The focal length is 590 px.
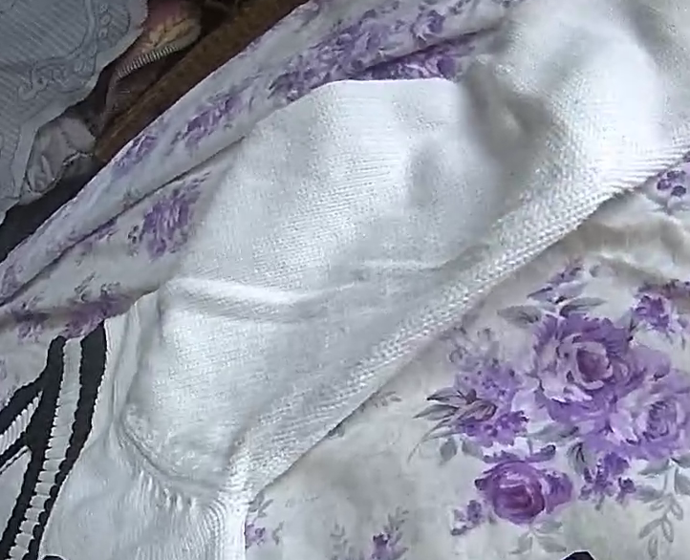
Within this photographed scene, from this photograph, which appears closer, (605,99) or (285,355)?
(605,99)

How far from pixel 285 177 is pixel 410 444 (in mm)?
114

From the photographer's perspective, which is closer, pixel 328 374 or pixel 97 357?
pixel 328 374

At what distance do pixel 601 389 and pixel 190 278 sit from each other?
150mm

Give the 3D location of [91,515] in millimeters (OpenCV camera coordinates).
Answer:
(-99, 88, 198)

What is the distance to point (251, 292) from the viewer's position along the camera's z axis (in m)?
0.210

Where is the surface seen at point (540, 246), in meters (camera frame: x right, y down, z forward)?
(0.053, -0.011, 0.154)

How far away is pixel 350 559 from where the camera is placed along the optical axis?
134 mm

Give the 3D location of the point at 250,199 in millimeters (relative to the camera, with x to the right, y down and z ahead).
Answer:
(-35, -31, 219)

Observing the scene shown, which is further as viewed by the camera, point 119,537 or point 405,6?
point 405,6

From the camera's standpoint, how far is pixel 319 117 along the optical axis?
8.62 inches

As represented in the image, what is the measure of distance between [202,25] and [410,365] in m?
0.528

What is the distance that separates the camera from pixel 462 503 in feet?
0.413

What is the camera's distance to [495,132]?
0.671 ft

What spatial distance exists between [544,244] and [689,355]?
0.051 m

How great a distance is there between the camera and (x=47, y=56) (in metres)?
0.505

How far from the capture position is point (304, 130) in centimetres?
21.9

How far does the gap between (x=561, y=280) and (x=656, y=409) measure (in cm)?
4.7

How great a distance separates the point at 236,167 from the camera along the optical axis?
22.6cm

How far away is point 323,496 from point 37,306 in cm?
29.5

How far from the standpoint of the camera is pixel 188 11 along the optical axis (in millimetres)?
562

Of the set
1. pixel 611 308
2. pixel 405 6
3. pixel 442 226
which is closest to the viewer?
pixel 611 308

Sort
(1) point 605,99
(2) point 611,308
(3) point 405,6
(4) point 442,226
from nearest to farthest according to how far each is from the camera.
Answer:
(2) point 611,308 < (1) point 605,99 < (4) point 442,226 < (3) point 405,6
